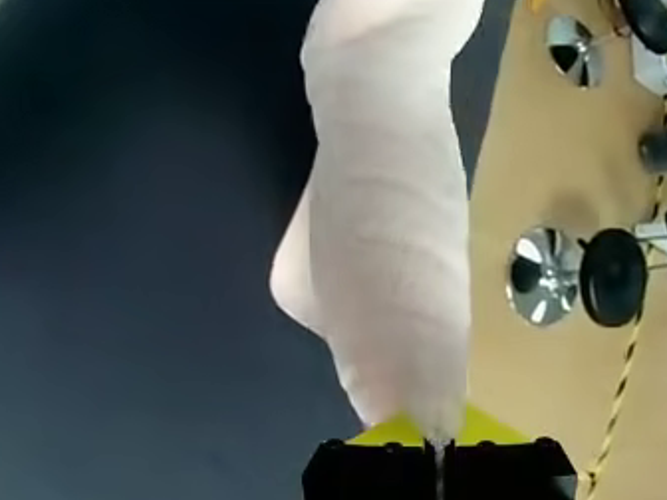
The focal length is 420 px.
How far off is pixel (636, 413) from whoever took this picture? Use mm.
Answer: 1435 millimetres
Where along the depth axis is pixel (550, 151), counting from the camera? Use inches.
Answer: 53.9 inches
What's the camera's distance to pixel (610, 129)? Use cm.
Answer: 143.8 centimetres
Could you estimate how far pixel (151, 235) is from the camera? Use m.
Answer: 0.408 metres
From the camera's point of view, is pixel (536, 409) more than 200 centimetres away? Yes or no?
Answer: No
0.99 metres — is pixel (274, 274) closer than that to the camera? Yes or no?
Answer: Yes
